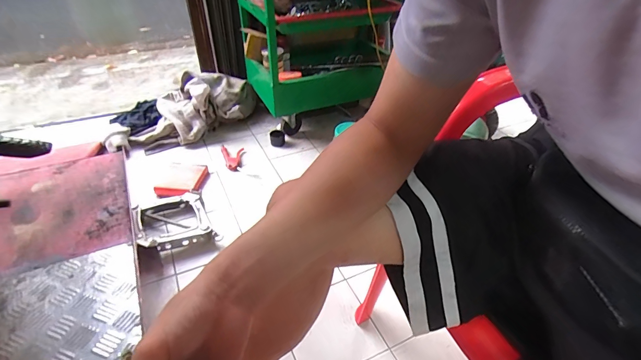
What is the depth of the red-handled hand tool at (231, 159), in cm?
128.2
